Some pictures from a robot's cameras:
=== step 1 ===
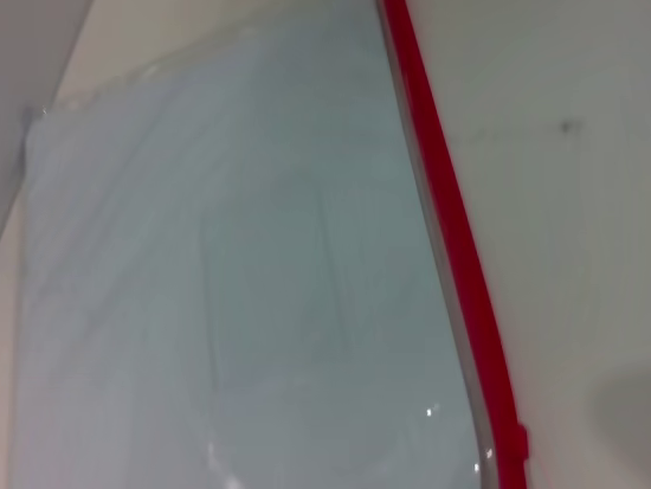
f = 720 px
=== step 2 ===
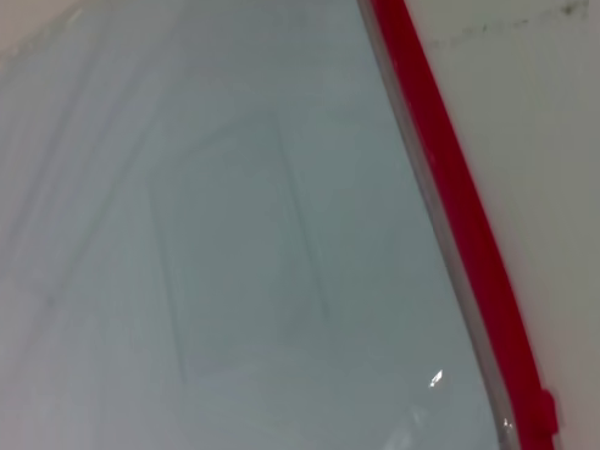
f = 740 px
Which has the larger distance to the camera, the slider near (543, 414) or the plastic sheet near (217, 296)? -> plastic sheet
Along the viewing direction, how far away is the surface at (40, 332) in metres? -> 0.307
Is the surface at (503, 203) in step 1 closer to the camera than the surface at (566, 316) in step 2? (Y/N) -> N.
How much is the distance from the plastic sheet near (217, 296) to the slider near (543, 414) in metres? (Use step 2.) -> 0.117
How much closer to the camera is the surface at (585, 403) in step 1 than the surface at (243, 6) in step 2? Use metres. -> 0.069
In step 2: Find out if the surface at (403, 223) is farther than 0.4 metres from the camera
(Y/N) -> N.
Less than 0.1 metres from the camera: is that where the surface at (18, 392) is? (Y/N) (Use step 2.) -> N.
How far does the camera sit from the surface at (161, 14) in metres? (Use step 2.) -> 0.328
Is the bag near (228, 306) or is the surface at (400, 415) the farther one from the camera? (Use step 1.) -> bag near (228, 306)
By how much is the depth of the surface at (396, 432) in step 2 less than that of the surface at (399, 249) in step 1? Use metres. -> 0.069
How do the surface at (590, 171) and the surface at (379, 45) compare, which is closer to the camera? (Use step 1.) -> surface at (590, 171)
